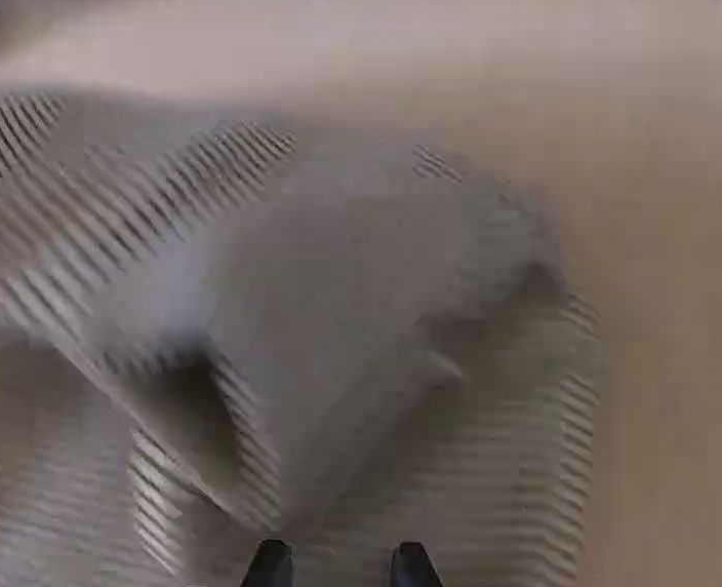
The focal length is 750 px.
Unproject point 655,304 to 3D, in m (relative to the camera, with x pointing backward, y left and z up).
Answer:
(-0.210, -0.085, -0.002)

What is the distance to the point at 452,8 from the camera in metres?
0.332

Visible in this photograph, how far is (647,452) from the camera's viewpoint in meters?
0.181

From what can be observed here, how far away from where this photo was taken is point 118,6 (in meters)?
0.394

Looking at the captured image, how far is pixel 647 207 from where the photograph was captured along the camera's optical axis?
23.5 centimetres

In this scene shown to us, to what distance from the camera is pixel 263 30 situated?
34.3cm

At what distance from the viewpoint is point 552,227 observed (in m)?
0.233

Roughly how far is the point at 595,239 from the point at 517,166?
4.2 cm

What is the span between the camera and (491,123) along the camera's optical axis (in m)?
0.272

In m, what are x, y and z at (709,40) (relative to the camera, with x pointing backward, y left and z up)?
(-0.297, -0.151, 0.113)

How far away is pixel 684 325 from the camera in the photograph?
20.4 cm

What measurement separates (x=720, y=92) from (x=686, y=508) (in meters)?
0.178

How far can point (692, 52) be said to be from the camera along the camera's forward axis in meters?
0.292

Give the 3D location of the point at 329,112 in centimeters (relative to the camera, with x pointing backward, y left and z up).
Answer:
(-28.9, 1.2, 7.0)
